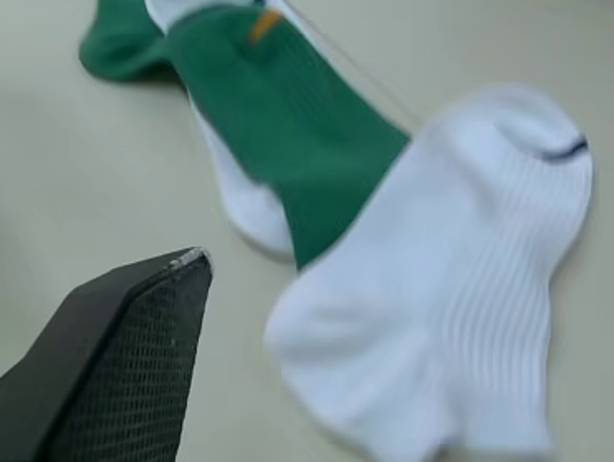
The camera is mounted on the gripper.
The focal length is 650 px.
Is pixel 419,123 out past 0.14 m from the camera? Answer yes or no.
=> yes
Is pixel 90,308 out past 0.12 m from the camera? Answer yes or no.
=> no
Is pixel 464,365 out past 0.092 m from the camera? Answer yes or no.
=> yes
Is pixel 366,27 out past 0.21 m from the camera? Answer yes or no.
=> yes
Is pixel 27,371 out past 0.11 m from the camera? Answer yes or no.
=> no
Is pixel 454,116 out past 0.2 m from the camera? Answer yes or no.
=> yes
